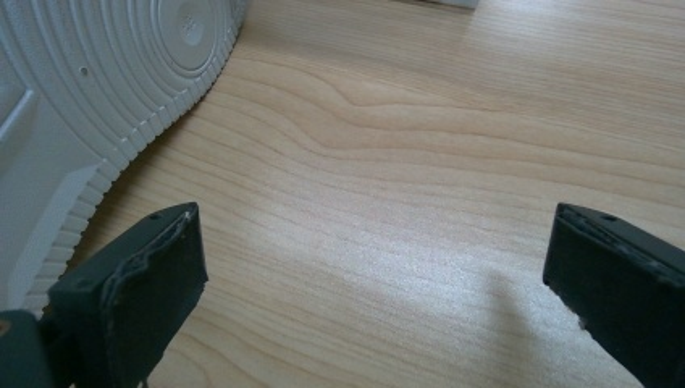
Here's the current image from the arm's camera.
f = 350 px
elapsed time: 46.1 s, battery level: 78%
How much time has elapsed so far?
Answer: 46.1 seconds have elapsed.
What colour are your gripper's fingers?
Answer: They are a dark colour, close to black.
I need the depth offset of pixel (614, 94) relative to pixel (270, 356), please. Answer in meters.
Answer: 0.033 m.
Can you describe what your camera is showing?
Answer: I see a wood-grain surface between my two gripper fingers, with part of a ridged, curved object at the upper left and a sliver of something at the top edge.
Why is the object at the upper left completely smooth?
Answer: It isn't smooth; it has curved ridges and a notched edge.
